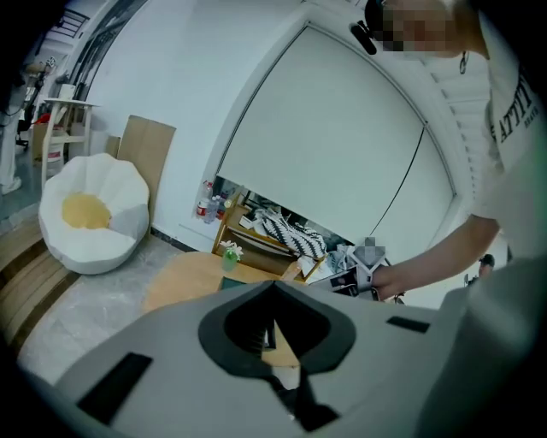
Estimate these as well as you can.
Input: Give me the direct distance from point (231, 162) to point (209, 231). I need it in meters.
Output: Approximately 0.616m
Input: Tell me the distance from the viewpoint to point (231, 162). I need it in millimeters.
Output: Approximately 1013mm
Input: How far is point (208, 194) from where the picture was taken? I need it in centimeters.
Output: Approximately 97.9cm
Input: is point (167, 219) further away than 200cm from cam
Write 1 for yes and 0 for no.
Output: 0
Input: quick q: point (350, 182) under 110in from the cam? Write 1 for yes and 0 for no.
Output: 1
